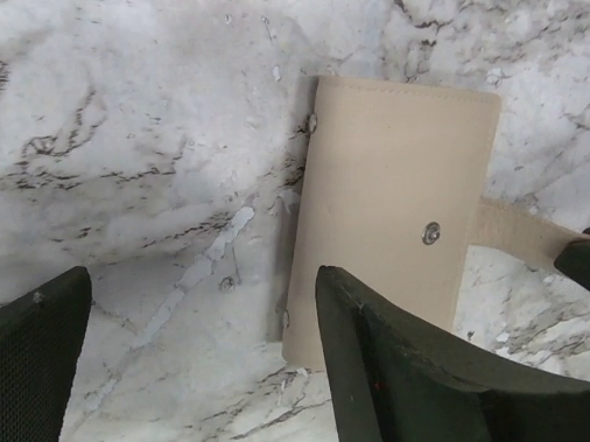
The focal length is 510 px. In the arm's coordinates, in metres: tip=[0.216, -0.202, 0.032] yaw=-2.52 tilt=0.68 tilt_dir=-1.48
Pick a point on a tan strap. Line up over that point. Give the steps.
Tan strap: pixel (512, 231)
Where the gripper would land: (177, 248)
Offset right in the picture: about 0.134 m
Offset up in the picture: about -0.006 m (measured in the arm's xy plane; from this camera angle, the point appears above the landing spot)
Picture right, in the arm's axes = (cos(yaw), sin(yaw)) = (cos(-2.52), sin(-2.52)) = (-0.813, -0.582)
Picture up, in the arm's axes = (-sin(yaw), cos(yaw)) = (0.582, -0.813)
Move = offset right * picture right + offset up * picture up = 0.134 * (-0.813, -0.582) + (-0.006) * (0.582, -0.813) = (-0.112, -0.073) m
New position = tip + move = (0.216, -0.202) + (-0.112, -0.073) = (0.104, -0.275) m
Length of the move = sqrt((-0.112)^2 + (-0.073)^2) = 0.134 m
Lined up to begin with (within 0.02 m)? 0.134 >= 0.02, so no
